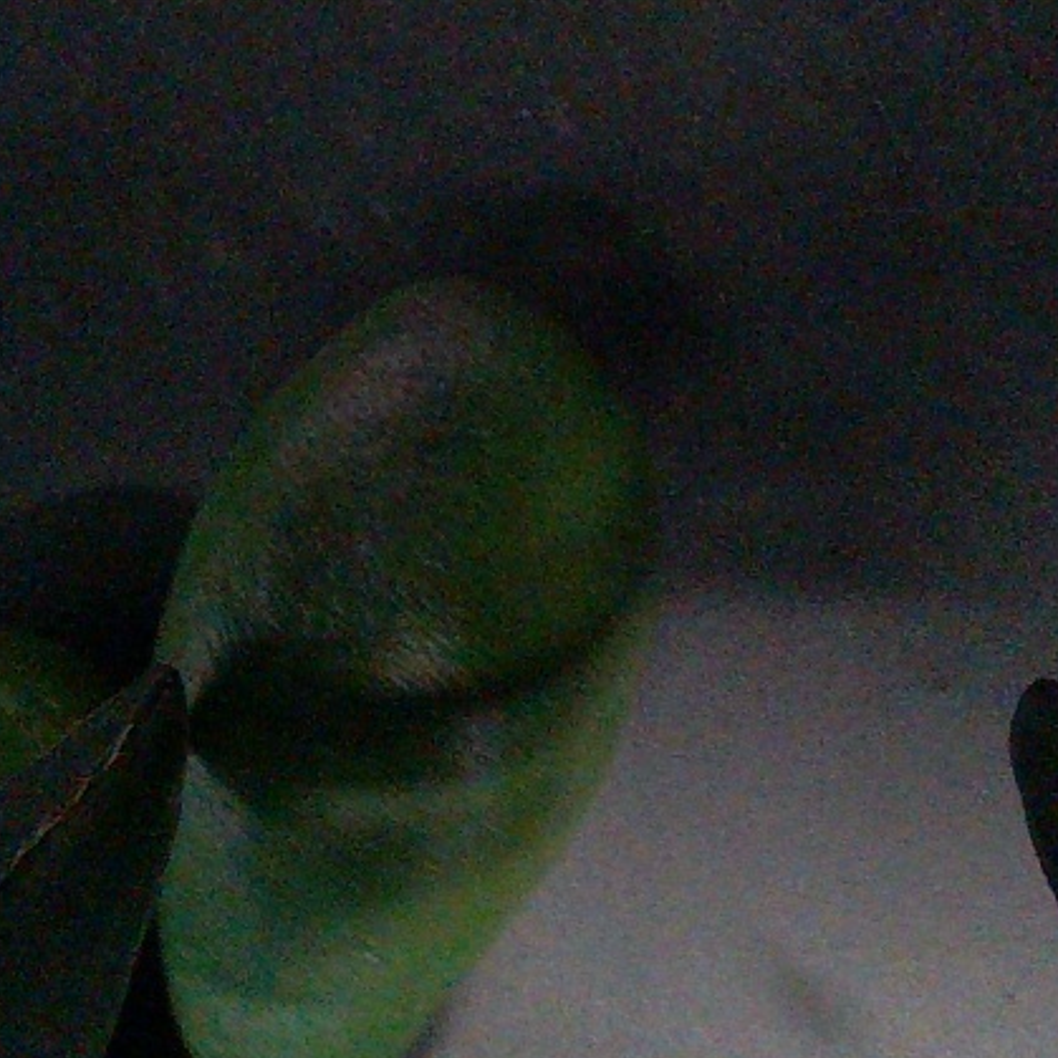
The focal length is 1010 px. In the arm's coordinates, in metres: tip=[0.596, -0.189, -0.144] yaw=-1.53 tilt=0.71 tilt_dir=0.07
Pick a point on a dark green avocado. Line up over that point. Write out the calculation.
Dark green avocado: at (392, 675)
Spot straight below the gripper: (591, 707)
Gap right in the image ≈ -0.020 m
Gap up in the image ≈ 0.003 m
Image right, in the arm's axes = (cos(yaw), sin(yaw)) = (cos(-1.53), sin(-1.53)) = (0.041, -0.999)
Image up, in the arm's axes = (-sin(yaw), cos(yaw)) = (0.999, 0.041)
Move = gap right × image right + gap up × image up = -0.020 × (0.041, -0.999) + 0.003 × (0.999, 0.041) = (0.002, 0.020) m
New position = tip + move = (0.596, -0.189) + (0.002, 0.020) = (0.598, -0.169) m
Distance to move = √(0.002² + 0.020²) = 0.02010 m
Lined up before the move (within 0.02 m)? 0.02010 ≥ 0.02, so no
